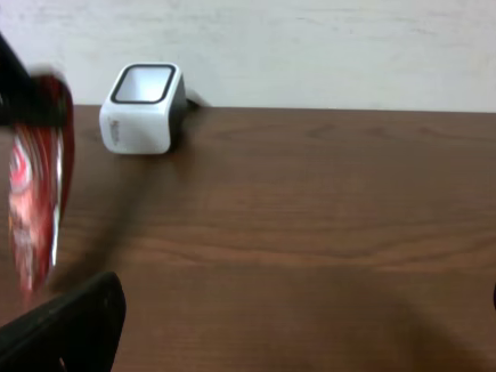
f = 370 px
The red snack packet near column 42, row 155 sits 0.25 meters from the gripper's fingertips.
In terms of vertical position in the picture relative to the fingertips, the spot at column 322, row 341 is further down.
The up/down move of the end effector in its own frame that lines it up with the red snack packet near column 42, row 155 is 0.03 meters down.
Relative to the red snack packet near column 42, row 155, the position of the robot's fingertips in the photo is lower.
